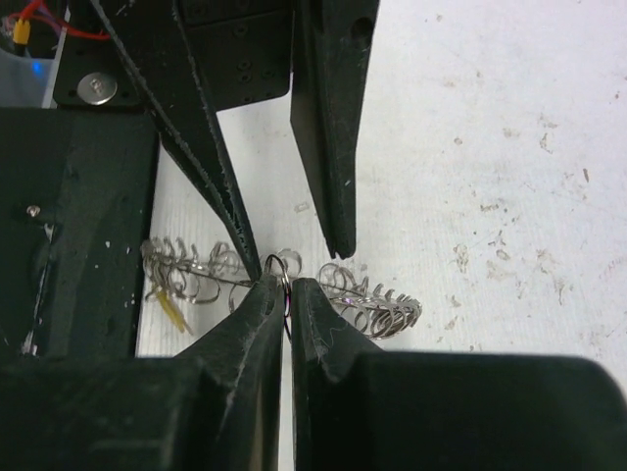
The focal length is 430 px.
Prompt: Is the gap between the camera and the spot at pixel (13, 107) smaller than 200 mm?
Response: No.

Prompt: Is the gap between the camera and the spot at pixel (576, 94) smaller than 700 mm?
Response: Yes.

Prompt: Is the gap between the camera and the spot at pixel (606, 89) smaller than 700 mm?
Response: Yes.

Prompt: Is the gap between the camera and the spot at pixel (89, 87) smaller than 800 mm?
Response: Yes.

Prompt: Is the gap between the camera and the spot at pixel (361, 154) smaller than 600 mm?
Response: Yes.

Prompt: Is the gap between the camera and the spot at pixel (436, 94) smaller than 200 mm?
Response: No.

